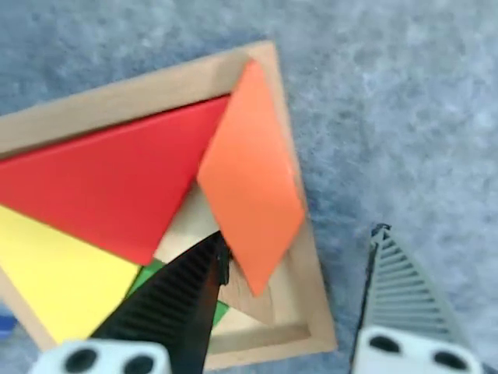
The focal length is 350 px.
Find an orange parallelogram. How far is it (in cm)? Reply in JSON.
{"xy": [253, 187], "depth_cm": 10.6}
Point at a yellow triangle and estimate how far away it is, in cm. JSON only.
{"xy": [55, 273], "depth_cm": 12.7}
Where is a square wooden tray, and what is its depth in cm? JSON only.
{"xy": [306, 273], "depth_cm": 12.7}
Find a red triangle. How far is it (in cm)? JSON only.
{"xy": [109, 195], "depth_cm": 11.3}
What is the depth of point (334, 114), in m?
0.109
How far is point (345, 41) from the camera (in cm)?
10.0
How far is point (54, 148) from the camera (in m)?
0.107
